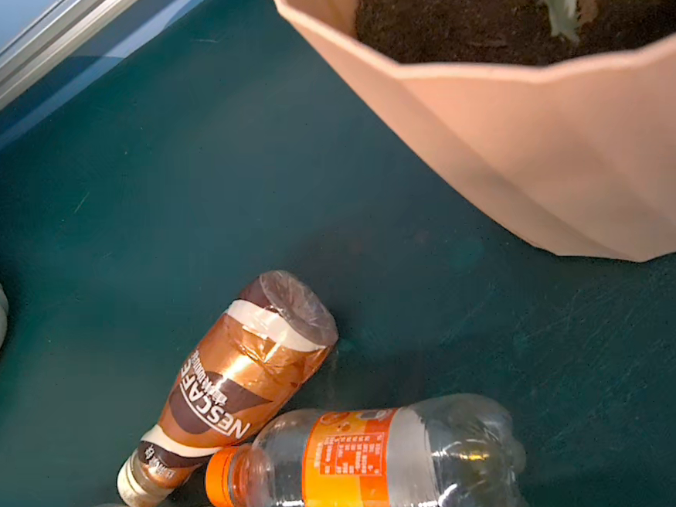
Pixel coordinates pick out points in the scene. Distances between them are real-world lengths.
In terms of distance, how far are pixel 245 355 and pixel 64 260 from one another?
28.9cm

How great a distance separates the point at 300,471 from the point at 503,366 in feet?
0.36

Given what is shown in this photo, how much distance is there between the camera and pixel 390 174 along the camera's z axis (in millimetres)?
330

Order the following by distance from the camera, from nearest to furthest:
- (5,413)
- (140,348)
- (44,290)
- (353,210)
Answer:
(353,210)
(140,348)
(5,413)
(44,290)

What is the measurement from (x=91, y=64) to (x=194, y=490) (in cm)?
41.6

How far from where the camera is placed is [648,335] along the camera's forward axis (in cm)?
23.9

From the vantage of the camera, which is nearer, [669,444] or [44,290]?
[669,444]

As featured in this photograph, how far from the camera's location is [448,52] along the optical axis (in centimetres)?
19.4

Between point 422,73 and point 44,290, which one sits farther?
point 44,290

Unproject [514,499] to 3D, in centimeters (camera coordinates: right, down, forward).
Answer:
(7.0, 9.2, 20.9)

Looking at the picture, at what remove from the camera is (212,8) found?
481mm

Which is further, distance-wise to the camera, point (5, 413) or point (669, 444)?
point (5, 413)

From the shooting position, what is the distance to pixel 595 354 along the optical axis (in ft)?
0.81

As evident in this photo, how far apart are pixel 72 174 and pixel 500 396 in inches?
17.46

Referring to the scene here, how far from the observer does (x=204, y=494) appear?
1.037 feet

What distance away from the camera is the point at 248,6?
455 millimetres

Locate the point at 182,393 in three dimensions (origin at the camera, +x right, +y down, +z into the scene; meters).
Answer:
(-0.084, 0.071, 0.275)

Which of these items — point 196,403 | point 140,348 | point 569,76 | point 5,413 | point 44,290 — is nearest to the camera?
point 569,76

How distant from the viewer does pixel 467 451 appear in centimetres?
20.7

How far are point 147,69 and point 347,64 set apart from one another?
42.4 centimetres

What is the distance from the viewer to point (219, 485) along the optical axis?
26.6 cm

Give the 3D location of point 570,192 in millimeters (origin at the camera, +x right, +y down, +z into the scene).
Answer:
(68, -17, 156)

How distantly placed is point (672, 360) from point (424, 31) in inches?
6.68
